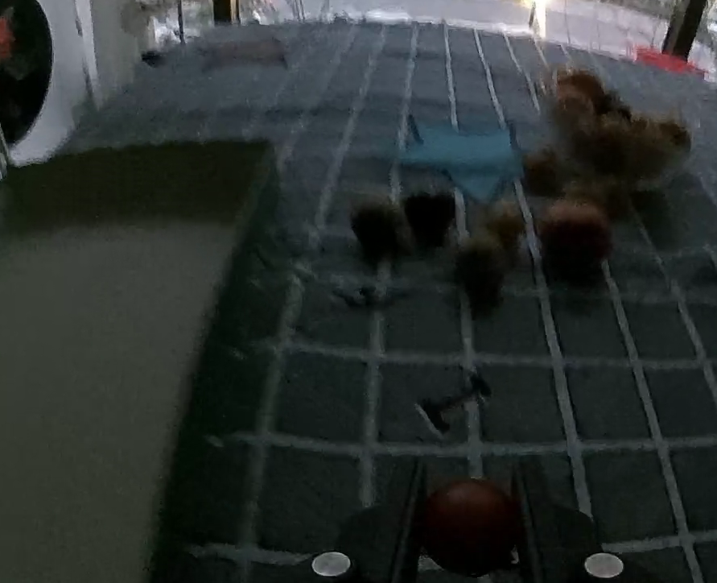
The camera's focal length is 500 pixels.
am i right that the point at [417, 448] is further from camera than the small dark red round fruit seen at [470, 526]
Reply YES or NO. YES
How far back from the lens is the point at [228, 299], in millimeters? About 206 millimeters.
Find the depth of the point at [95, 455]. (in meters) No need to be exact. Looks like 0.17 meters.
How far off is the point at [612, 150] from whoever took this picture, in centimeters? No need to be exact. Approximately 29 centimeters.
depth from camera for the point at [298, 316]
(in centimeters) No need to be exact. Estimated at 22 centimeters.
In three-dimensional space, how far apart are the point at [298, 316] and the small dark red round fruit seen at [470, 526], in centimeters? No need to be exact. About 14 centimeters.
